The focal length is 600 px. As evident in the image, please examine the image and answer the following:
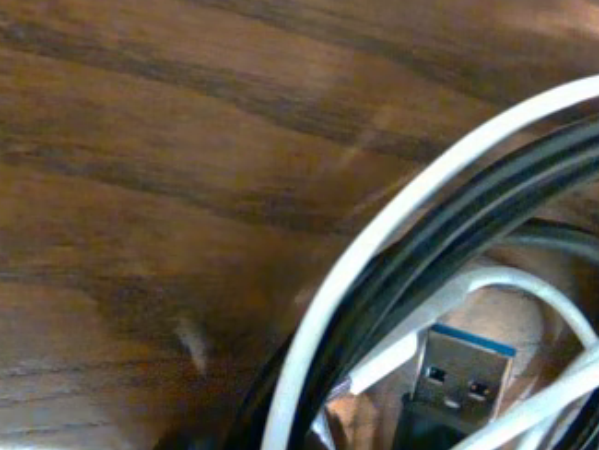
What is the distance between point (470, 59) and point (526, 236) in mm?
30

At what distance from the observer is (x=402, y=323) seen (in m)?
0.095

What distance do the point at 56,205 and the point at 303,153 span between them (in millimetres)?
33

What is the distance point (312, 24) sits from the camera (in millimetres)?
75

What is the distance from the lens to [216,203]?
0.078 meters

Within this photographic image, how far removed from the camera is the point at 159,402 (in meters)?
0.087

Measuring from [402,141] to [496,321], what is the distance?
0.143ft

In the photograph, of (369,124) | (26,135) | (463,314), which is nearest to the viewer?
(26,135)

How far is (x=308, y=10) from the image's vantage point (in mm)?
74

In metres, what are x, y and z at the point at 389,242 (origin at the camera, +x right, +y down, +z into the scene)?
(0.013, 0.003, 0.092)

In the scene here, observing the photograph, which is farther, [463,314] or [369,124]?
[463,314]

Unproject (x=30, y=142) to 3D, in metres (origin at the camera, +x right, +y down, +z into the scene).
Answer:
(-0.030, -0.009, 0.065)

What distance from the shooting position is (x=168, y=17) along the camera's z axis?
0.219 feet

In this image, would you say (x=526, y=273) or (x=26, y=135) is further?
(x=526, y=273)

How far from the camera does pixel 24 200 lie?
0.219ft

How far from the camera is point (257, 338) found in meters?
0.091

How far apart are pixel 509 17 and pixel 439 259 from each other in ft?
0.116

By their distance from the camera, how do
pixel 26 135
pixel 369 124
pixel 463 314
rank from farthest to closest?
pixel 463 314, pixel 369 124, pixel 26 135

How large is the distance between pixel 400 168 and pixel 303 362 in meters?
0.032

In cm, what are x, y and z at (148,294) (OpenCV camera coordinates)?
(-2.0, 0.9, 7.9)

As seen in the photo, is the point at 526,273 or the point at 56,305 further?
the point at 526,273

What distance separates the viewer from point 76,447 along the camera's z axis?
3.29 inches

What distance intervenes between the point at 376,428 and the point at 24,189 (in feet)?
0.247
